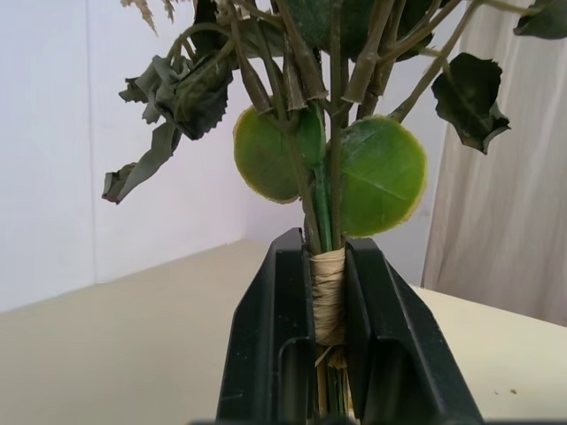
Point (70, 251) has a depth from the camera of 0.523 metres.
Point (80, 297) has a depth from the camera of 0.543 metres.
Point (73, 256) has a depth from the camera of 0.528 metres.
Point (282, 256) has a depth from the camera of 0.080 metres.
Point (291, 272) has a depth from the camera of 0.074 metres.
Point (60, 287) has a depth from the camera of 0.522 metres.
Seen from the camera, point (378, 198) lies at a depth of 0.078 metres.
